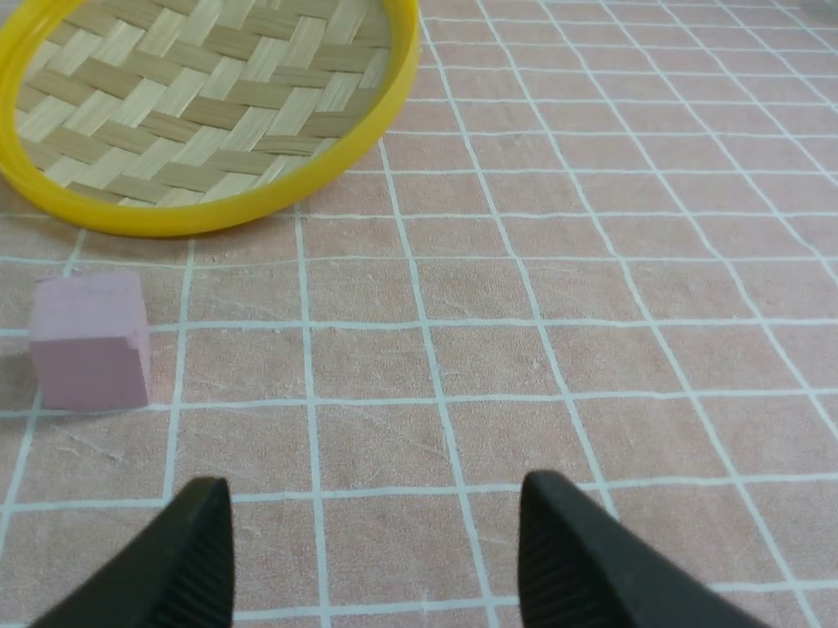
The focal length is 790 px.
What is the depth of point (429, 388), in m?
0.291
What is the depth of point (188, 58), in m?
0.426
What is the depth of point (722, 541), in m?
0.249
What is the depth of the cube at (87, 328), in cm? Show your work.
Physical size ≈ 4.7 cm
Edge pixels: (85, 274), (92, 410)
Size in pixels = √((92 - 85)² + (410 - 274)²) = 136 px
Distance = focal length · physical size / size in pixels = 790 · 4.7 / 136 = 27.3 cm
